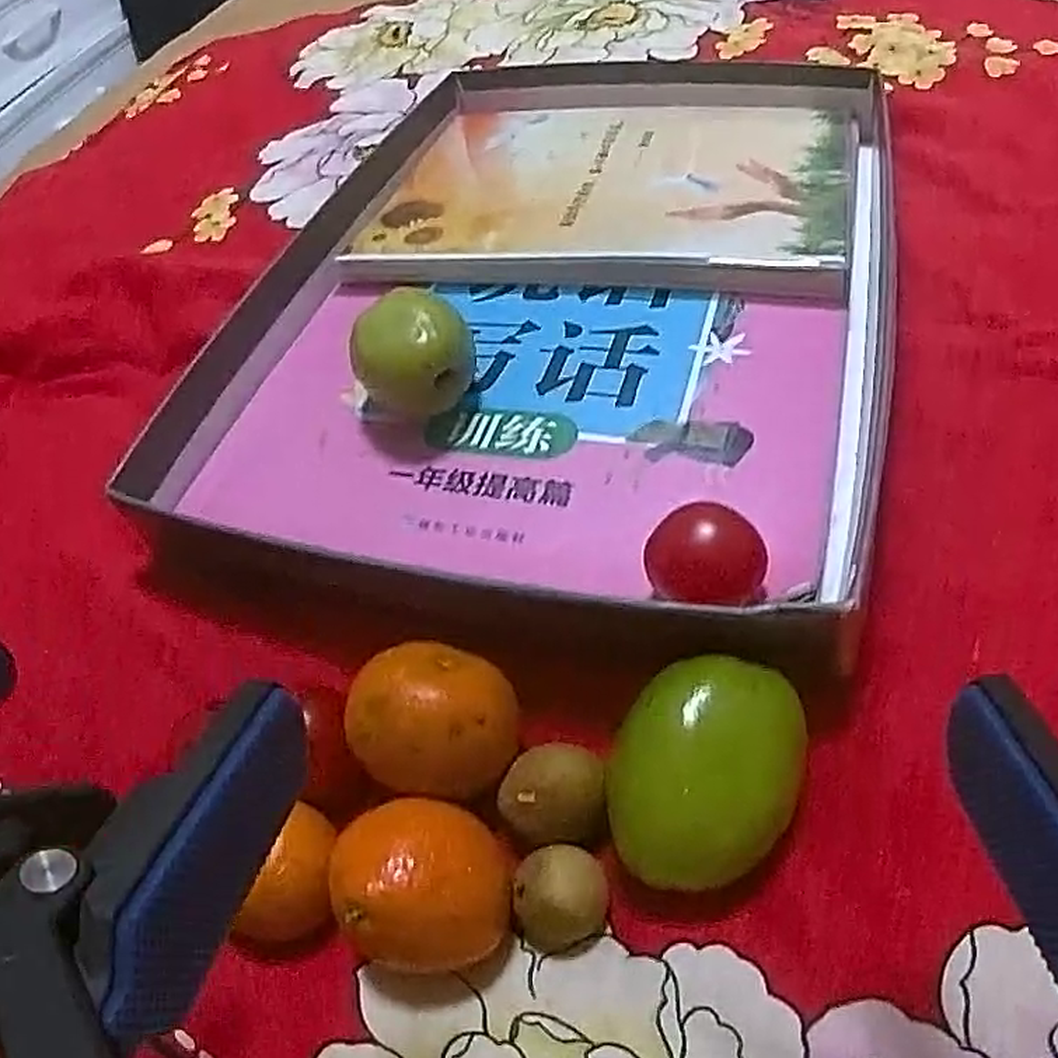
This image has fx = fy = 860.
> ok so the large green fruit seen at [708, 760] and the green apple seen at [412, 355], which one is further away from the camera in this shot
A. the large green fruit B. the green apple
B. the green apple
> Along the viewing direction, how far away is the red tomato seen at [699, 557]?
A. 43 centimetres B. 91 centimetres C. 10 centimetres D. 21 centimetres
D. 21 centimetres
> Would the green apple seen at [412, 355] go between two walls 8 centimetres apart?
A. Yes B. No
A. Yes
